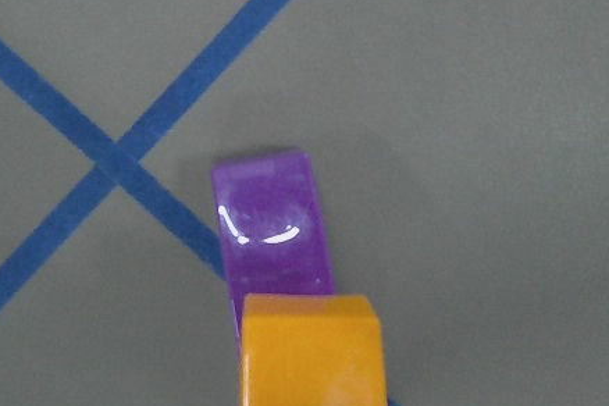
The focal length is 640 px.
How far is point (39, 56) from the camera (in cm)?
21.2
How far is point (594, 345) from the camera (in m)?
0.223
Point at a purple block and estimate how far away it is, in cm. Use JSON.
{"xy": [270, 220], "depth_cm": 19.3}
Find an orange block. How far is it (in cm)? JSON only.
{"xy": [310, 381], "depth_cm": 13.8}
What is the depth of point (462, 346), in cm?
22.2
